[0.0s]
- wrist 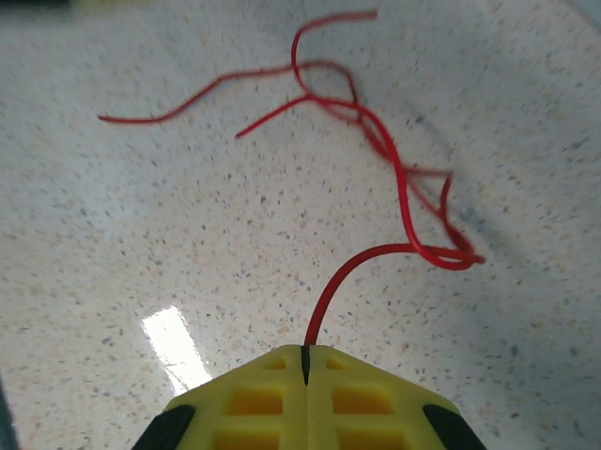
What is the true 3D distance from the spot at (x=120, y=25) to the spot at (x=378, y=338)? 0.295 metres.
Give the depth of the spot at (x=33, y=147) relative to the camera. 0.263 metres.
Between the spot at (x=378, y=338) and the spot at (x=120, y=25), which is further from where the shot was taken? The spot at (x=120, y=25).
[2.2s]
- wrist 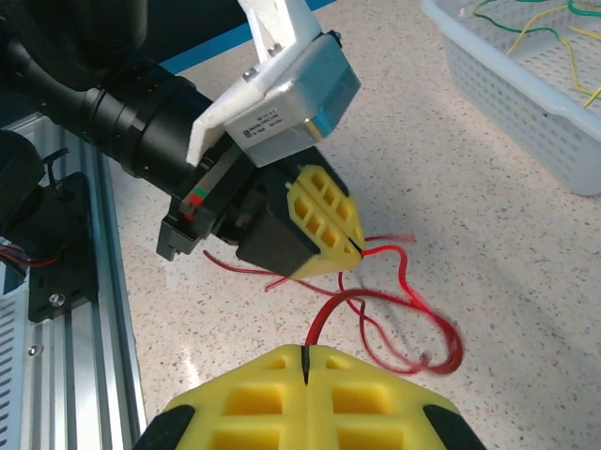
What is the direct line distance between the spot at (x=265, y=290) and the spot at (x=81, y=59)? 0.229 metres.
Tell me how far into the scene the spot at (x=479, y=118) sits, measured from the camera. 0.390 metres.
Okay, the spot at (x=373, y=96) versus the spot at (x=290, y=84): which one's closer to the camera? The spot at (x=290, y=84).
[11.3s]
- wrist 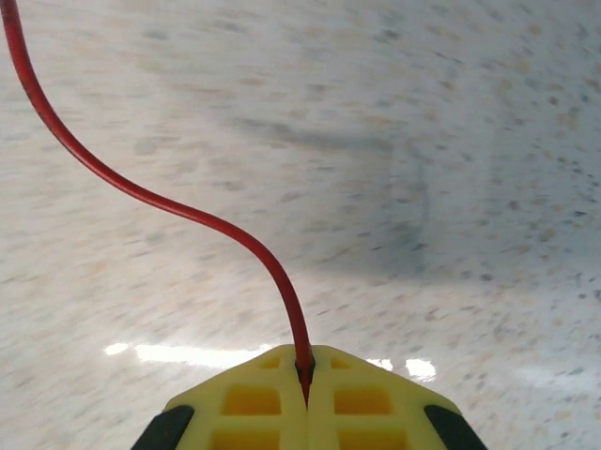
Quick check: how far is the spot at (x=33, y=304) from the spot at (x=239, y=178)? 0.096 metres.
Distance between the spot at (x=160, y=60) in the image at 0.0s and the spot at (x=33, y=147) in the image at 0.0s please 0.110 metres.
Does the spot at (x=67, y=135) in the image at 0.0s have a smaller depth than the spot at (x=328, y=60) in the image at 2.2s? No.
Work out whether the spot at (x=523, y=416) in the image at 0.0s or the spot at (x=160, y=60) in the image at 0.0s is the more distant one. The spot at (x=160, y=60) in the image at 0.0s.
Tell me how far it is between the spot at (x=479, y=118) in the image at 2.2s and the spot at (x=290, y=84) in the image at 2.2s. 0.340 metres.
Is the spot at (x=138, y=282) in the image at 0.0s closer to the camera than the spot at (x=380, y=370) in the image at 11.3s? No.
